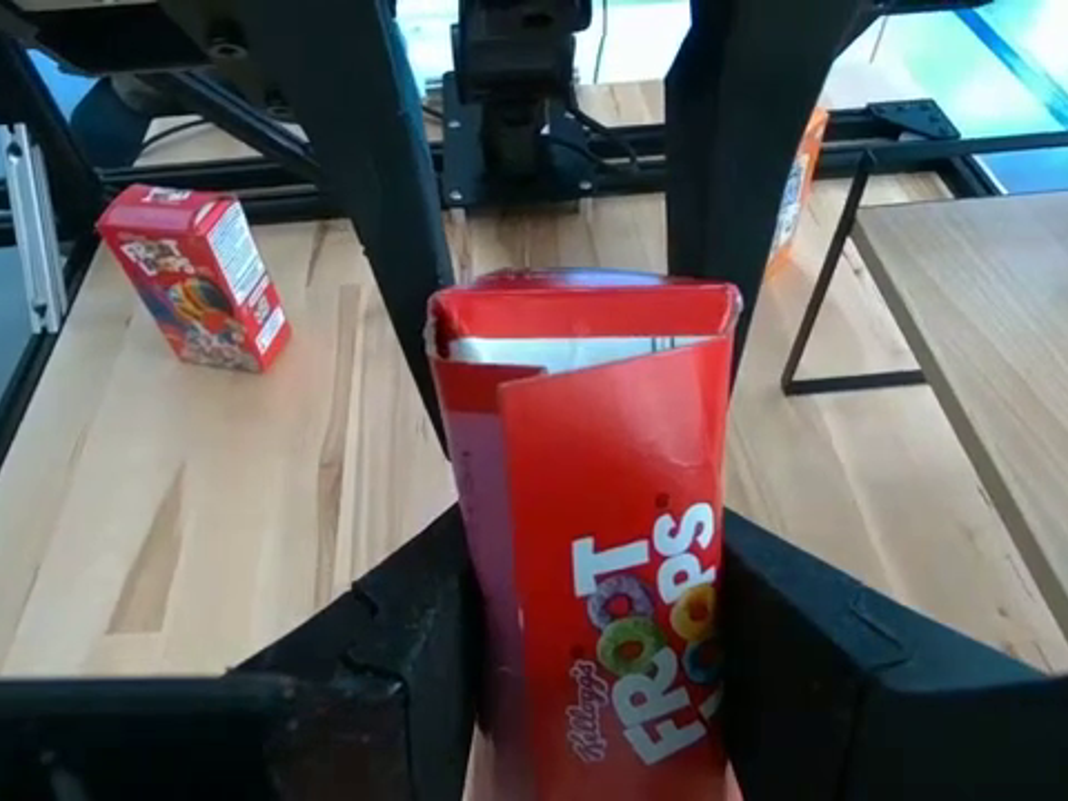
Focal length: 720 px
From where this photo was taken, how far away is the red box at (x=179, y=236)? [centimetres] Approx. 42.8 cm.
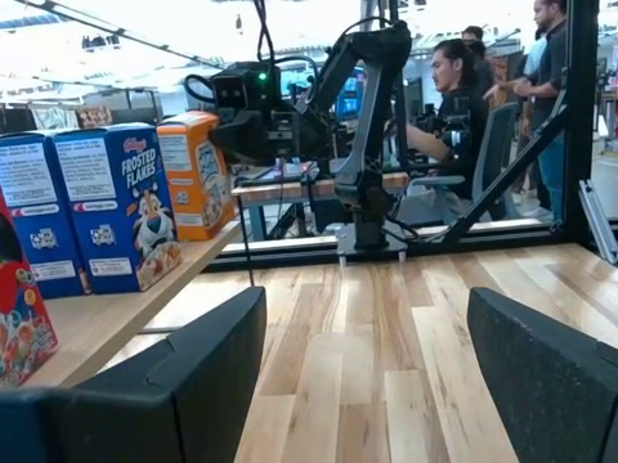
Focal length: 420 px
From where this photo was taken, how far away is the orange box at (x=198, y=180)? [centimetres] Approx. 42.5 cm.
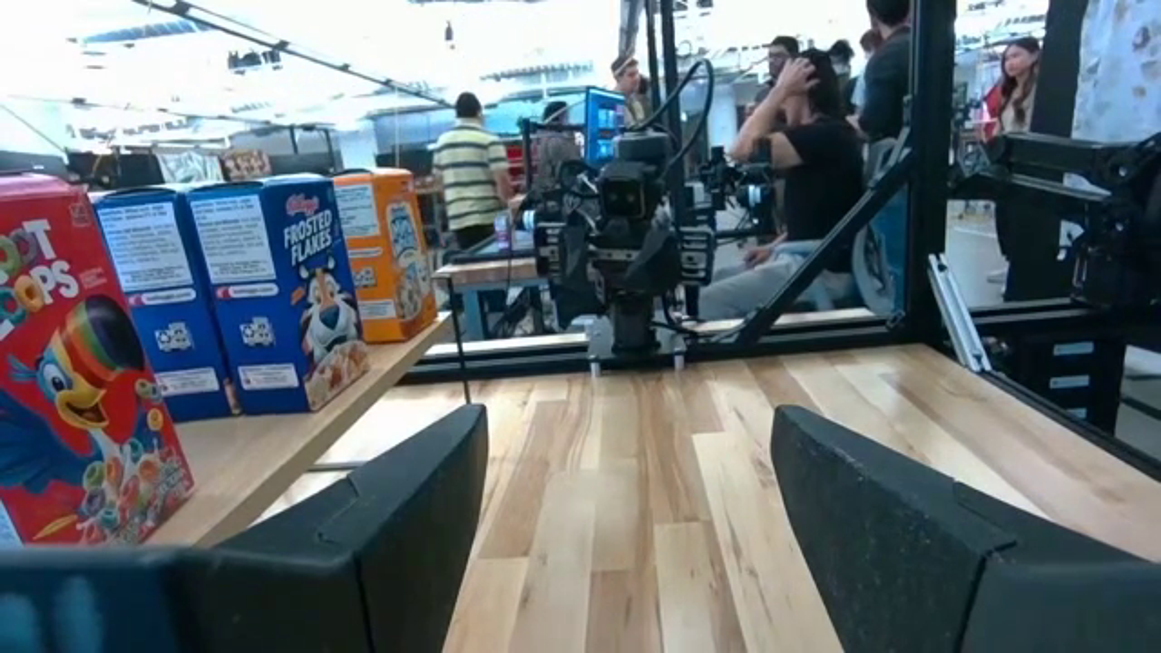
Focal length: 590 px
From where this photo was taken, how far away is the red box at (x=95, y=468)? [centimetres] Approx. 19.2 cm.
